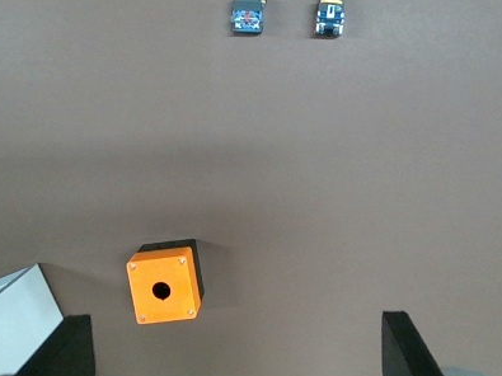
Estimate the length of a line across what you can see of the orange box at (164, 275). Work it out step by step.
Physical size ≈ 9.5 cm
Endpoints: (160, 242), (170, 321)
Size in pixels = √((170 − 160)² + (321 − 242)²) = 80 px
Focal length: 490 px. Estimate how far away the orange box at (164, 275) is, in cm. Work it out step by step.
Distance = focal length × physical size ÷ size in pixels = 490 × 9.5 ÷ 80 = 58.2 cm
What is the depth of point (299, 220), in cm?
62.1
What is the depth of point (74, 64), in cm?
60.1
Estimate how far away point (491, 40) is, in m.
0.582
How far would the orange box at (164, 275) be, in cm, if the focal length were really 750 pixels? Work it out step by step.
Distance = focal length × physical size ÷ size in pixels = 750 × 9.5 ÷ 80 = 89.1 cm
